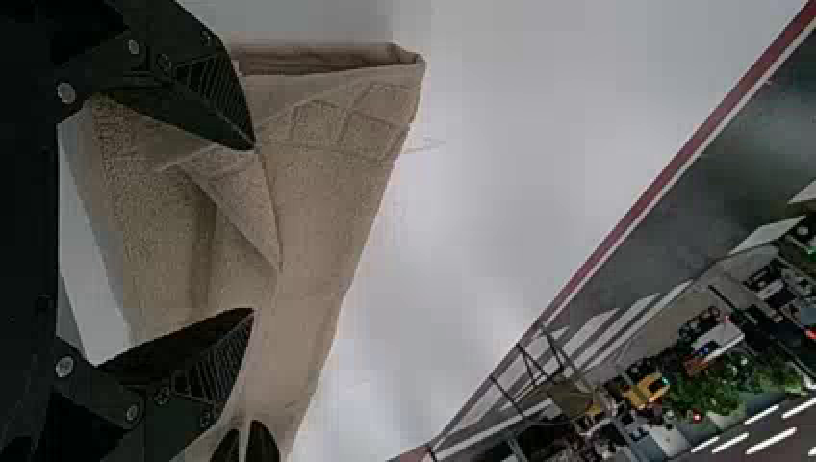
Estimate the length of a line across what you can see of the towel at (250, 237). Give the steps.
Physical size ≈ 19.5 cm
Endpoints: (74, 174), (353, 275)
Size in the image = √((353 - 74)² + (275 - 174)²) = 297 px
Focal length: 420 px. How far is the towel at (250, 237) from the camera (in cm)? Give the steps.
Depth = focal length · physical size / size in the image = 420 · 19.5 / 297 = 27.6 cm
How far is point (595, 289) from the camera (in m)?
3.862
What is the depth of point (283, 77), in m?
0.220
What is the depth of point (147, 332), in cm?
29.8
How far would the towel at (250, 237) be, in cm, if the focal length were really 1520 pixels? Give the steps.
Depth = focal length · physical size / size in the image = 1520 · 19.5 / 297 = 99.8 cm
